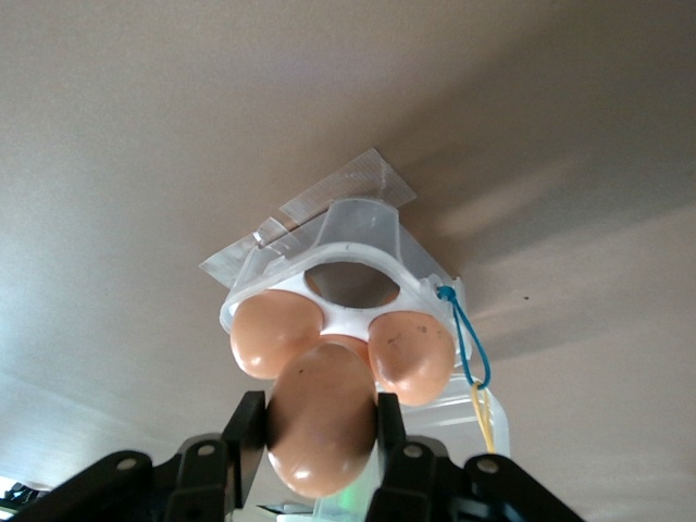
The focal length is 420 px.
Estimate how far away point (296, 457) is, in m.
0.133
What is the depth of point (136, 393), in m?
0.421
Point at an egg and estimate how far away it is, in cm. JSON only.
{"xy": [322, 407], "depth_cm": 13.7}
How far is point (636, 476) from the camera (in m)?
0.381
